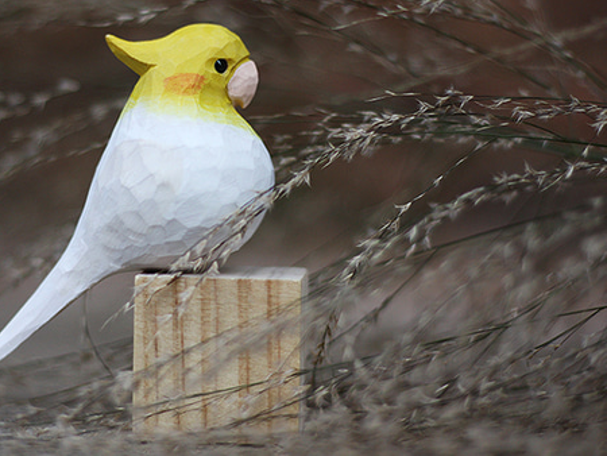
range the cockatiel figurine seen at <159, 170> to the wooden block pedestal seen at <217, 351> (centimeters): 5.1
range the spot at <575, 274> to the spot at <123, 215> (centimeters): 12.0
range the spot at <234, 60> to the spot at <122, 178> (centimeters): 4.6
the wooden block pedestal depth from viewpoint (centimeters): 31.7
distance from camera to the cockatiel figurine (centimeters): 33.8
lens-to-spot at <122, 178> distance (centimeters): 34.1
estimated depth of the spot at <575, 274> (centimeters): 27.5
